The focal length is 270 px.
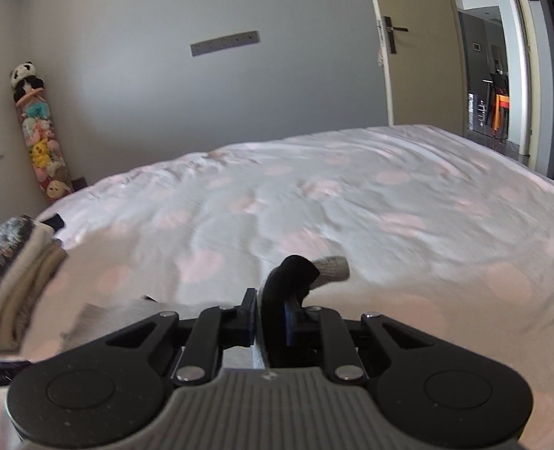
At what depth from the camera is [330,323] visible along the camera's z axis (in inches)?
3.29

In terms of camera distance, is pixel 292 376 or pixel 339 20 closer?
pixel 292 376

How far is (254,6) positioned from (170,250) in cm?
167.2

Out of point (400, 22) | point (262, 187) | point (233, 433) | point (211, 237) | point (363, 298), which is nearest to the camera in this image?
point (233, 433)

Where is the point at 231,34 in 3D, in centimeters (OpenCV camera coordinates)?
(-27.7, -120.2, 137.2)

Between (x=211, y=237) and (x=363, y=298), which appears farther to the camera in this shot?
(x=211, y=237)

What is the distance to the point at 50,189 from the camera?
1.471 metres

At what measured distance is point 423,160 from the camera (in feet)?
1.913

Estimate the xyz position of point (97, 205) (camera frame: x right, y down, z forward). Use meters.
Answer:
(-0.541, -0.060, 0.683)

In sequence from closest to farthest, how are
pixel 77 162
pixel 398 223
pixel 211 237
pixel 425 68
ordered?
pixel 398 223
pixel 211 237
pixel 425 68
pixel 77 162

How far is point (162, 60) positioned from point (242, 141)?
0.791m

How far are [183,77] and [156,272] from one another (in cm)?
155.3

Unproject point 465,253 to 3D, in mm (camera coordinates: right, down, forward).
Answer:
(250, 36, 293)

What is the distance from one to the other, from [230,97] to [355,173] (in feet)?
4.258

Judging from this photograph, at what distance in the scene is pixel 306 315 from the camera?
0.097m

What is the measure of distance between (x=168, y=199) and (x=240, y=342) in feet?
1.962

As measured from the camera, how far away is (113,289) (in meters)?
0.345

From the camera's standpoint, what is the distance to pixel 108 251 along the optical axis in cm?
44.1

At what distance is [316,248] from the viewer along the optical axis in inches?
14.33

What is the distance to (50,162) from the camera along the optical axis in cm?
141.9

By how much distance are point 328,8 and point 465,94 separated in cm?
120.4

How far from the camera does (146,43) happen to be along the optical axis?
1319 mm

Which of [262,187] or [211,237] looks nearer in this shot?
[211,237]
